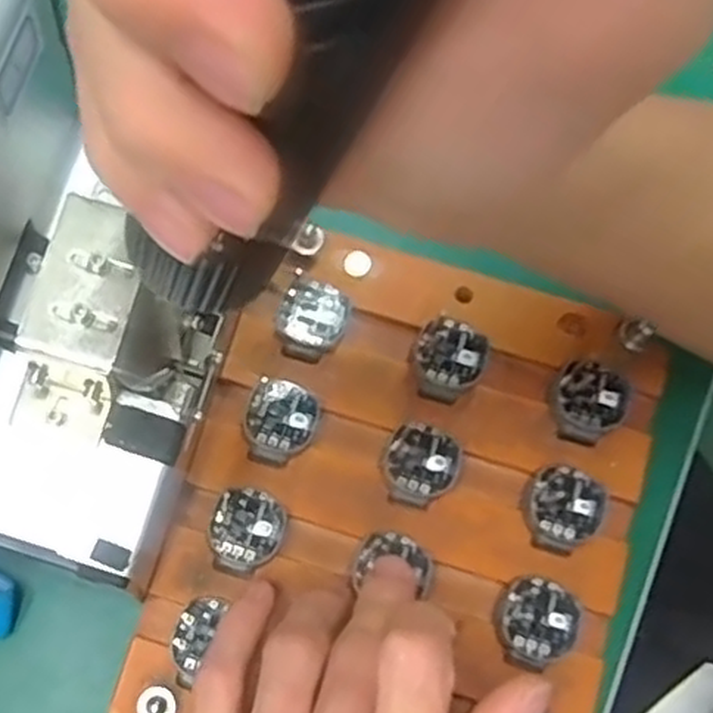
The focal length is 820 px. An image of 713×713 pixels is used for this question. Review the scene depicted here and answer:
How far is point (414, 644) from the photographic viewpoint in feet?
0.660

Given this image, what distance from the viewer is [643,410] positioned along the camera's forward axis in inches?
12.14

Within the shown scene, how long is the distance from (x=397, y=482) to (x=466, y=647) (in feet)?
0.192

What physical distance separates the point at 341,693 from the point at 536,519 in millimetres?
103

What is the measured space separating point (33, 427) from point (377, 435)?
0.125m

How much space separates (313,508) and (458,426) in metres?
0.059

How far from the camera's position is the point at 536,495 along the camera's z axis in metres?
0.289

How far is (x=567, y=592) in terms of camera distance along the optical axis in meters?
0.278

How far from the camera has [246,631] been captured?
0.231 meters

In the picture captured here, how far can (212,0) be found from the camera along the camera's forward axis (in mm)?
100

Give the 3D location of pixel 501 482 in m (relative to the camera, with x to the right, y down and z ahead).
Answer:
(0.048, 0.044, 0.291)

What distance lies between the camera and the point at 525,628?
10.66 inches

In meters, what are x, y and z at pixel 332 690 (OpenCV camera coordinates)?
(-0.006, 0.090, 0.213)

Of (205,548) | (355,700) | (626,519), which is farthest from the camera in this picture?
(626,519)

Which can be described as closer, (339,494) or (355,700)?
(355,700)

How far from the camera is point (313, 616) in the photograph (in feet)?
0.764

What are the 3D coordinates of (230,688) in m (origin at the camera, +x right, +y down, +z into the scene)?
(-0.035, 0.093, 0.218)

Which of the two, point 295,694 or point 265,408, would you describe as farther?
point 265,408

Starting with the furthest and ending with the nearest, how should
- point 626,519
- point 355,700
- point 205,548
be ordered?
point 626,519 → point 205,548 → point 355,700

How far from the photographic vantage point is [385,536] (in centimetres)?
27.5

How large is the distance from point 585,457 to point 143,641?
0.532 ft

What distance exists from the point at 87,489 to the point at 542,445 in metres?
0.162

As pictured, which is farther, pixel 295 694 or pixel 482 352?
pixel 482 352
